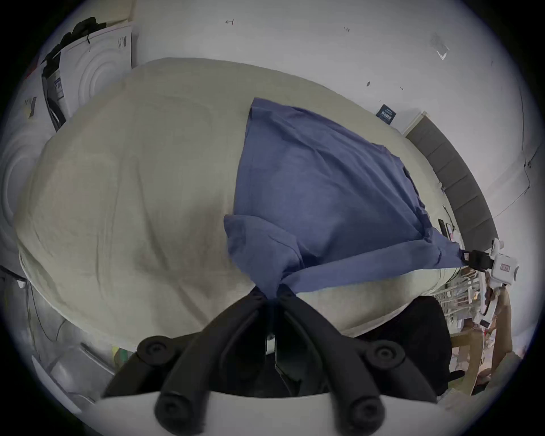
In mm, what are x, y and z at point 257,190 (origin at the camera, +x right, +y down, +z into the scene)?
(-20, -38, 216)

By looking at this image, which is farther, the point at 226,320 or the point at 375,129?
the point at 375,129

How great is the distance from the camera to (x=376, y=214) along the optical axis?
0.26 meters

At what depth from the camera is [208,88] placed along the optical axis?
0.33 meters

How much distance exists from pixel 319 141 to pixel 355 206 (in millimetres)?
153

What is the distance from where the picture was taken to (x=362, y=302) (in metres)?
0.22

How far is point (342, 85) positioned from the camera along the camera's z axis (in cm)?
78.5

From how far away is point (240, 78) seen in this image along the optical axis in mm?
430

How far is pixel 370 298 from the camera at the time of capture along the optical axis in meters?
0.22

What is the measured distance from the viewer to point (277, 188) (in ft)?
0.74

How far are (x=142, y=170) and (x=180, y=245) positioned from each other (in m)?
0.14

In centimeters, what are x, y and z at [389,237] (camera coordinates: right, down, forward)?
(20.5, 3.3, 23.4)

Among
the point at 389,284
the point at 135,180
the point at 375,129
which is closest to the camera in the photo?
the point at 135,180

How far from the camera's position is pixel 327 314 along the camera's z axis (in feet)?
0.62

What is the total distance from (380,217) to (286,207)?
0.606 feet

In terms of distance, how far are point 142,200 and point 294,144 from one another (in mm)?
264

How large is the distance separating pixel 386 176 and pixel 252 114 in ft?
1.19

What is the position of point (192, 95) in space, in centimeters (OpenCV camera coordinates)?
(-20.3, -31.3, 29.6)

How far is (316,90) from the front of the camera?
2.098 ft

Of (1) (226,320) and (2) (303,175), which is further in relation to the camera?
(2) (303,175)

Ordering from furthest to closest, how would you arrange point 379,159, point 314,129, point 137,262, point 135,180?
point 379,159 → point 314,129 → point 135,180 → point 137,262

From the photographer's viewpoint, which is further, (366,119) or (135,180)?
(366,119)

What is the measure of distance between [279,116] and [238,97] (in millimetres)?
150
